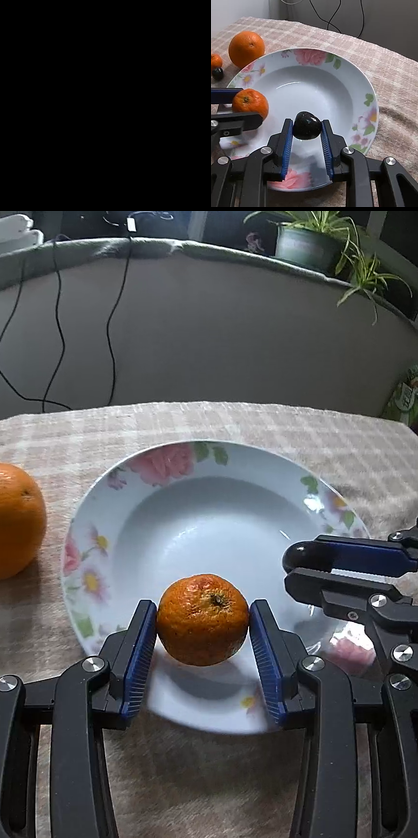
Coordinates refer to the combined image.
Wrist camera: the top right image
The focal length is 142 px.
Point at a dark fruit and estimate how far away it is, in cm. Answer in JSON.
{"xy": [306, 128], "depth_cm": 11.4}
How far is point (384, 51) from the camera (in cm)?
23.9
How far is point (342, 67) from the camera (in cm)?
17.6
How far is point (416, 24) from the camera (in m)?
0.34
